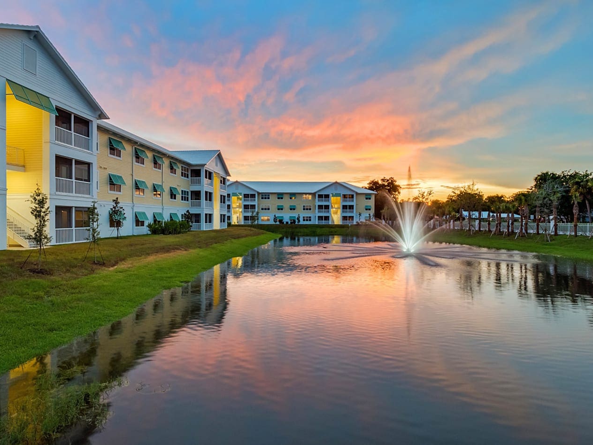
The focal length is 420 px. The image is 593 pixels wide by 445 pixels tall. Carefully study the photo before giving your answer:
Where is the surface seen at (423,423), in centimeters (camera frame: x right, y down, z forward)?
(204, 324, 686)

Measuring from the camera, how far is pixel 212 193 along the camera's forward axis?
57.9m

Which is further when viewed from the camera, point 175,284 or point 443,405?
point 175,284

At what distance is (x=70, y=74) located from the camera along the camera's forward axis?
85.4 feet

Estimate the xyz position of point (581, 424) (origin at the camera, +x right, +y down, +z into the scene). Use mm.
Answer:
(4606, 3266, 6984)

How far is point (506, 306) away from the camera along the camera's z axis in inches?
625

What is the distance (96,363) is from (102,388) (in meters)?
1.59

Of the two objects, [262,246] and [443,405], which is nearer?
[443,405]

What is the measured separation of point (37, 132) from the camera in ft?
79.8

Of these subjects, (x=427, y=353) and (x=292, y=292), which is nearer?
(x=427, y=353)

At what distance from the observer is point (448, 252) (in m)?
40.4

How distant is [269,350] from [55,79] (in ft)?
77.4

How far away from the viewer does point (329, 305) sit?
15707 millimetres

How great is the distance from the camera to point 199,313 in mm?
14328

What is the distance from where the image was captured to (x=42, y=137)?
24.3 meters

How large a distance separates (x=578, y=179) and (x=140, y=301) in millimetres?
49241

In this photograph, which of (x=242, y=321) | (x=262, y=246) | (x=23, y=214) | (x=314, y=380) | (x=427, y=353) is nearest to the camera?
(x=314, y=380)

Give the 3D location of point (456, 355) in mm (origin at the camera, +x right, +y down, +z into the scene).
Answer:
(3791, 3174, 10164)

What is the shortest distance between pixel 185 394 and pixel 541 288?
59.0 ft

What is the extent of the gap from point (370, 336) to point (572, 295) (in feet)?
38.3

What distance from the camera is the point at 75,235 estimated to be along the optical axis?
89.6ft

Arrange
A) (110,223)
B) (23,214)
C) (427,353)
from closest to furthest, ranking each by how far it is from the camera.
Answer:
(427,353) < (23,214) < (110,223)

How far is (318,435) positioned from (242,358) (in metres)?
3.74
